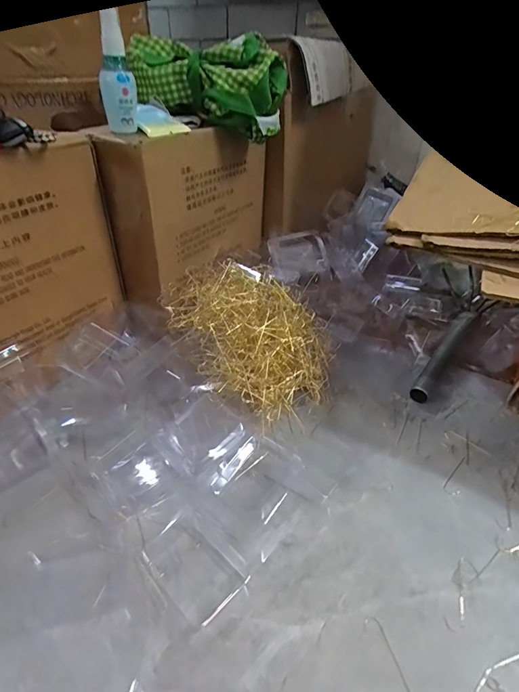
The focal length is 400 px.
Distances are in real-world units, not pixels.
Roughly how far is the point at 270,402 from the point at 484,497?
0.23 metres

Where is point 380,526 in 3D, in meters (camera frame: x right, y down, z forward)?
(0.112, 0.168, 0.368)

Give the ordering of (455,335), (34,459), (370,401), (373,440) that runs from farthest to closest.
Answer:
(455,335) > (370,401) > (373,440) > (34,459)

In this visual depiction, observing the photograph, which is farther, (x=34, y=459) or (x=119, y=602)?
(x=34, y=459)

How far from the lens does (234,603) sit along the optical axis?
0.31m

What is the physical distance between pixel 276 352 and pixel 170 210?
23.1 centimetres

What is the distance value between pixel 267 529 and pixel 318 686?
116mm

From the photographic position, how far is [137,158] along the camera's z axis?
45.1 cm

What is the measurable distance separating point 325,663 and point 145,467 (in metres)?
0.23

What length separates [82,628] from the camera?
0.30 m

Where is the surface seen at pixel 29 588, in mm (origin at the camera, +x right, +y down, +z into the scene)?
(-187, 197, 323)

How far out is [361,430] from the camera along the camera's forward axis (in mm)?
462

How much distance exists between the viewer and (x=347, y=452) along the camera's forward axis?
0.44 metres

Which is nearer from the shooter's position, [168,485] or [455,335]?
[168,485]

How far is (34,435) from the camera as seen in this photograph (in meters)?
0.41

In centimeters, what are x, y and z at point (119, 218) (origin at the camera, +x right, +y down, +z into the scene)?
(-17.9, -16.3, 50.8)

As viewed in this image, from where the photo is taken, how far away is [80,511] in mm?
376

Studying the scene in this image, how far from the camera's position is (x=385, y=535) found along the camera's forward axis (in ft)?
1.18

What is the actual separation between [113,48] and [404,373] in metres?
0.53

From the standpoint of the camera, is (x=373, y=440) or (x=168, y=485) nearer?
(x=168, y=485)

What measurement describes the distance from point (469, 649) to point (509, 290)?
0.939 feet

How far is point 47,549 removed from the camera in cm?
34.3

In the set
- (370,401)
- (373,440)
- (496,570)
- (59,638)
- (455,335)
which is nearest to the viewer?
(59,638)
